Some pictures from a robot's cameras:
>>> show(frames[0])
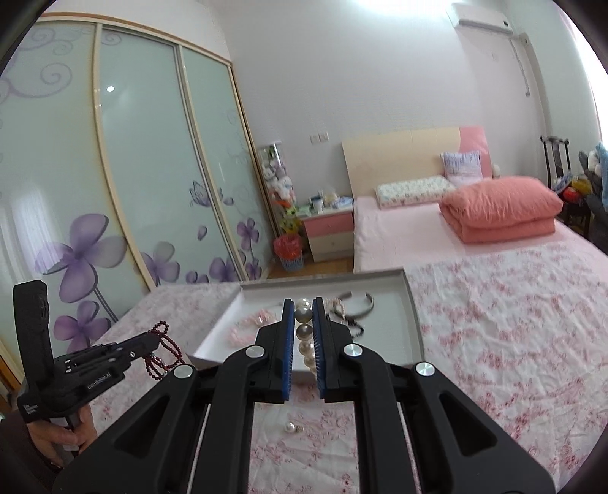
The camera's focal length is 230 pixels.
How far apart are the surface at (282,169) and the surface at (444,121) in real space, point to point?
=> About 5.5 feet.
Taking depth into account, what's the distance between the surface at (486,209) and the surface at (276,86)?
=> About 7.0 feet.
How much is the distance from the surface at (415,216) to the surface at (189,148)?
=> About 5.3 feet.
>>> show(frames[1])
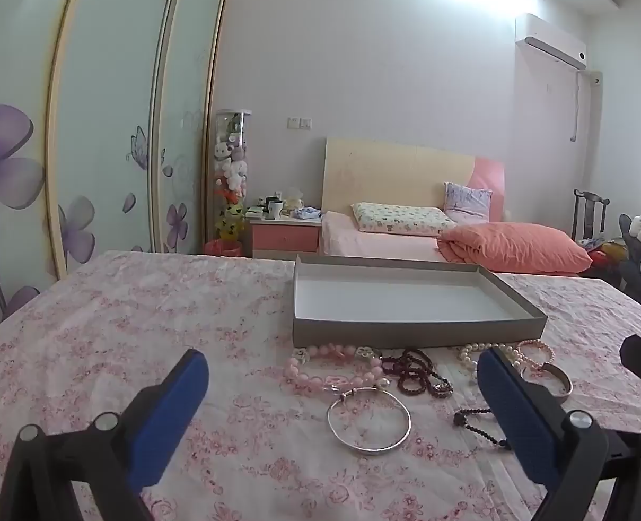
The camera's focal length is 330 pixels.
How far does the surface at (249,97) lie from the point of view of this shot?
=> About 7.0 feet.
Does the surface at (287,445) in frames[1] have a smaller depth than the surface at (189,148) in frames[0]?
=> Yes.
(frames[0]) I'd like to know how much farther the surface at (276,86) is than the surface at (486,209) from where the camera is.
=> About 3.5 feet.
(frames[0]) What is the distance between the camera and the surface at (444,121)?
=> About 5.6 feet.
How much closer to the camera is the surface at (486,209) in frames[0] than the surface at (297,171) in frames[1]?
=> 4.9 feet.
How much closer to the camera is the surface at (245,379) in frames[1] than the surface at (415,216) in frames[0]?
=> 3.9 feet.
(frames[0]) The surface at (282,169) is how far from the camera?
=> About 6.9 feet.
